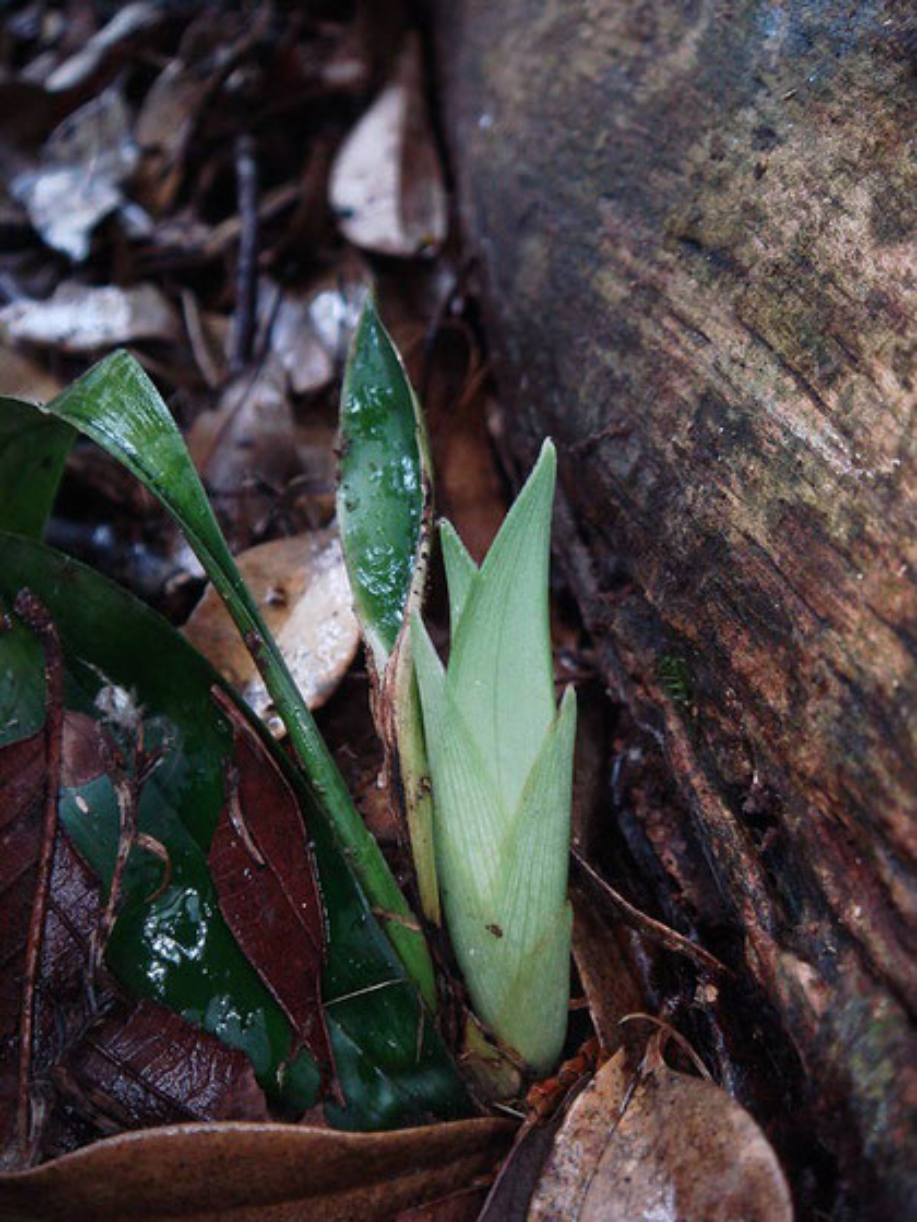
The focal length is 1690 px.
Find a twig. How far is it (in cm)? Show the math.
Position in the image: (44, 847)
Edge pixels: (22, 1161), (44, 607)
Size in the image = √((44 − 22)² + (1161 − 607)²) = 554 px
Real size ≈ 8.9 cm
Depth = focal length × real size / size in the image = 1690 × 8.9 / 554 = 27.1 cm
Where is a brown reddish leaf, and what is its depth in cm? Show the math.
Position in the image: (269, 887)
Edge pixels: (217, 690), (326, 1070)
Size in the image = √((326 − 217)² + (1070 − 690)²) = 395 px
Real size ≈ 6.2 cm
Depth = focal length × real size / size in the image = 1690 × 6.2 / 395 = 26.5 cm
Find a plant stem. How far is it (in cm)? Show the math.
Position in the image: (330, 786)
Edge pixels: (217, 564), (435, 1004)
Size in the image = √((435 − 217)² + (1004 − 564)²) = 491 px
Real size ≈ 7.5 cm
Depth = focal length × real size / size in the image = 1690 × 7.5 / 491 = 25.8 cm
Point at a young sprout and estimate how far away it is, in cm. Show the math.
Position in the image: (505, 777)
Edge pixels: (536, 1070), (544, 446)
Size in the image = √((544 − 536)² + (1070 − 446)²) = 624 px
Real size ≈ 9.1 cm
Depth = focal length × real size / size in the image = 1690 × 9.1 / 624 = 24.6 cm
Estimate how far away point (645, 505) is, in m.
0.279
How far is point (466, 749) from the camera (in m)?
0.246
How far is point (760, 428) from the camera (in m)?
0.258
